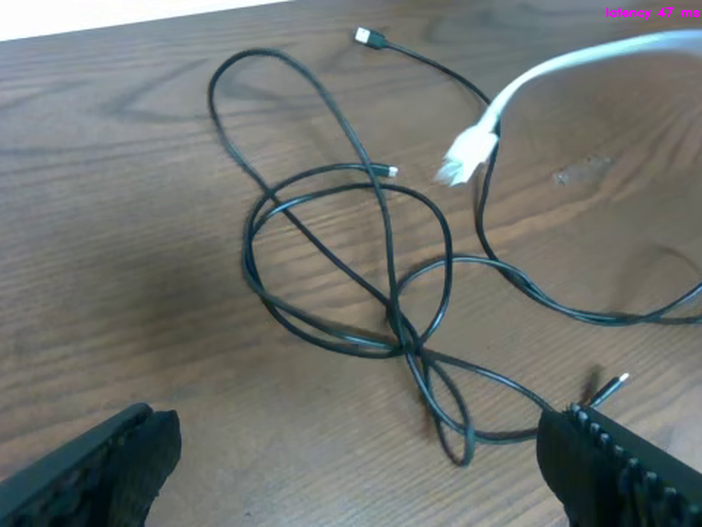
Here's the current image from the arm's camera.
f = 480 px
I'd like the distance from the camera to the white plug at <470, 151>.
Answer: 45.3 cm
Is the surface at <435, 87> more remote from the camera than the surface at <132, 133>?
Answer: yep
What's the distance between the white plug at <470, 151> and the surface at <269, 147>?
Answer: 18.9 cm
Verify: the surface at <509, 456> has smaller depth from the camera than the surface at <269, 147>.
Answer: yep
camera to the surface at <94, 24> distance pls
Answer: 43.1 cm
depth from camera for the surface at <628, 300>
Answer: 40.5 cm
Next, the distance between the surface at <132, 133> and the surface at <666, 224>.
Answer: 49.8 cm
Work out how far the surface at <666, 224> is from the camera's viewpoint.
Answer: 45.8 cm
